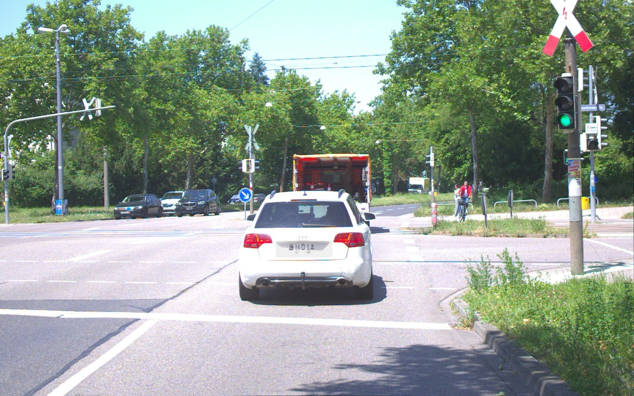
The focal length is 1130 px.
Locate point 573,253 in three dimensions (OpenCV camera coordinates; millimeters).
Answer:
(4958, 1140, 21672)

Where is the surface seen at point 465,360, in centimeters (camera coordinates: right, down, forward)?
(131, 145, 987)

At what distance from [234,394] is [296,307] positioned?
5.80m

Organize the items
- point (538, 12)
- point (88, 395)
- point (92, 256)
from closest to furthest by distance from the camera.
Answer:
point (88, 395)
point (92, 256)
point (538, 12)

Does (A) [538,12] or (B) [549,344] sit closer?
(B) [549,344]

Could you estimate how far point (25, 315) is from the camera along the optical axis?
1329cm

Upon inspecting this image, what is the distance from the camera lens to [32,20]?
7105 centimetres

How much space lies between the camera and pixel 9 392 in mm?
8294

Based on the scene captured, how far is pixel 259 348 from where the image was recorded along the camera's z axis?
10.6 m

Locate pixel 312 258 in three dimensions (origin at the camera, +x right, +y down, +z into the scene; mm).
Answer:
(-34, 782, 13723)

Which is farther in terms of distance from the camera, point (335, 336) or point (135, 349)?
point (335, 336)

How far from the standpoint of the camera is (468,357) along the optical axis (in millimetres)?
10027

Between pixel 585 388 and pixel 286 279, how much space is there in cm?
631

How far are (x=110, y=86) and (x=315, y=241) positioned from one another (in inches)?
2254

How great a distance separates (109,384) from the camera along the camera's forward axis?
28.3 ft

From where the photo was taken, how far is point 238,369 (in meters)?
9.31

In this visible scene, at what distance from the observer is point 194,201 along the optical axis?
215 feet

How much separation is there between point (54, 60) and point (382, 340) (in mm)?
58833

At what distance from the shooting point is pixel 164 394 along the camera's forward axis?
8370 millimetres

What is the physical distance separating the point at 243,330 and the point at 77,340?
5.81ft

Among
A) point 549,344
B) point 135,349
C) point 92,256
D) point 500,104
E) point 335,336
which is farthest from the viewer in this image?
point 500,104

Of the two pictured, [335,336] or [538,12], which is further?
[538,12]

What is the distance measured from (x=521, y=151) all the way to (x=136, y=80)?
24.7 metres
